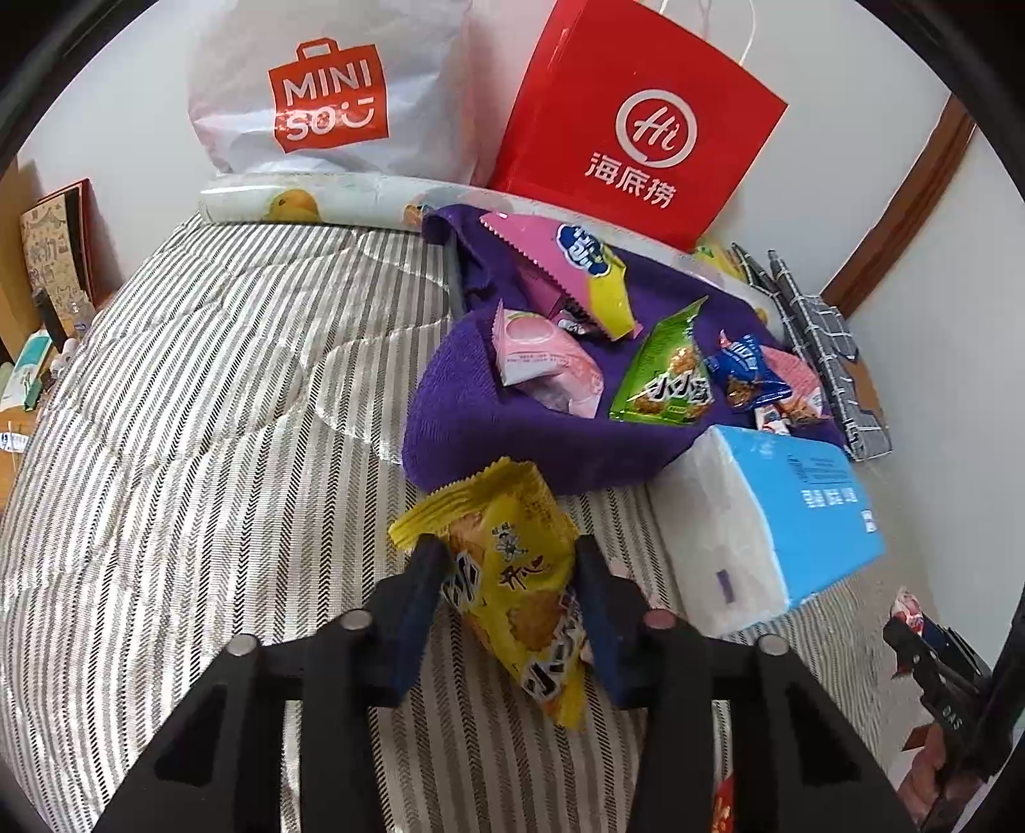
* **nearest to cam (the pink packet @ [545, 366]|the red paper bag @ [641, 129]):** pink packet
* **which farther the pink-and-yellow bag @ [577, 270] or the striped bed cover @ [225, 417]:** pink-and-yellow bag
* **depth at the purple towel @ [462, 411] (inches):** 5.6
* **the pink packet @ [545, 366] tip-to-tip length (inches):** 2.4
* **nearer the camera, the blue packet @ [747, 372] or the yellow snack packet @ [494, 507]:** yellow snack packet
